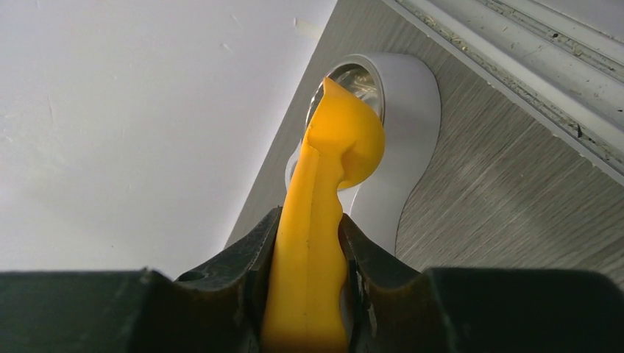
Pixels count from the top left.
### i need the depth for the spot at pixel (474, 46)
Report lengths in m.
0.270 m

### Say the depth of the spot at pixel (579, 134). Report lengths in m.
0.201 m

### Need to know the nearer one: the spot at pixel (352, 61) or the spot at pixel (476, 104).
the spot at pixel (476, 104)

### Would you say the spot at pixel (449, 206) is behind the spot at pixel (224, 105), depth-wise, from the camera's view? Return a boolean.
false

